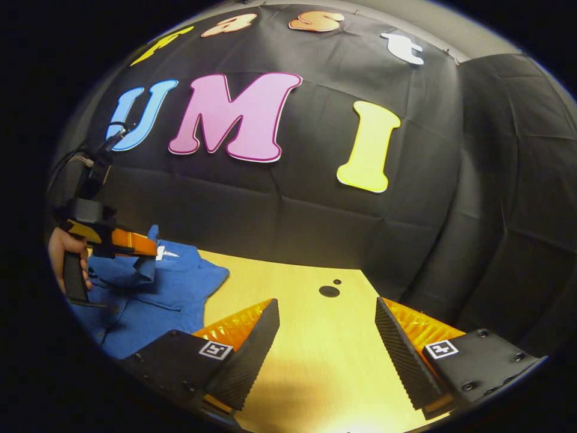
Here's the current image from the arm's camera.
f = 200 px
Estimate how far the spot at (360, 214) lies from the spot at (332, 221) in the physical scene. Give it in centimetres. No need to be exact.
9 cm

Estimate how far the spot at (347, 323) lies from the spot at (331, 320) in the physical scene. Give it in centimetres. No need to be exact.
3 cm

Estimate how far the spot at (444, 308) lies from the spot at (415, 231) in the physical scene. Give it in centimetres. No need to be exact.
36 cm

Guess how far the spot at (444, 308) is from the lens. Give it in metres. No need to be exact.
0.44 m

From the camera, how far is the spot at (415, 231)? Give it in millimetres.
553 mm

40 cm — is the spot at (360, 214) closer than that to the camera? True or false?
false

